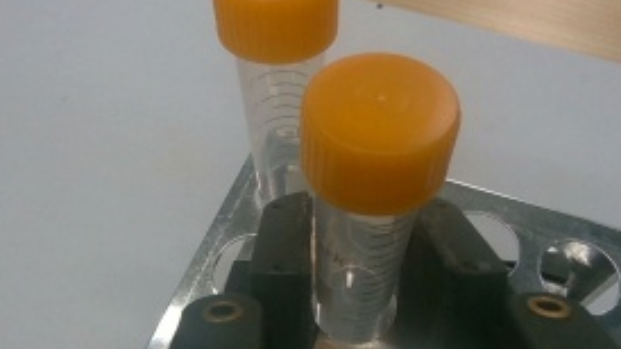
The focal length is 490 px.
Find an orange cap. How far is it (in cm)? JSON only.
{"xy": [277, 3], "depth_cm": 7.3}
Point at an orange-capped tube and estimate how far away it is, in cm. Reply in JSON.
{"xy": [379, 107], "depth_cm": 5.5}
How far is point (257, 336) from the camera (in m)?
0.068
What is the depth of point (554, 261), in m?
0.113
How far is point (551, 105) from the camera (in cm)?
23.6
